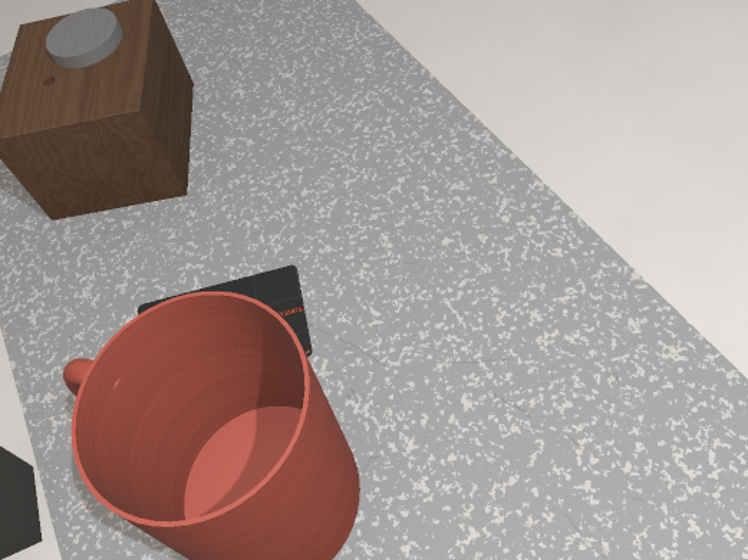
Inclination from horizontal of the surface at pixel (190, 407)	90°
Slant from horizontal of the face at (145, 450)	90°
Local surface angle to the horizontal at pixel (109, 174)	90°
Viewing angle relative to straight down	33°
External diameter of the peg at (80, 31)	4 cm
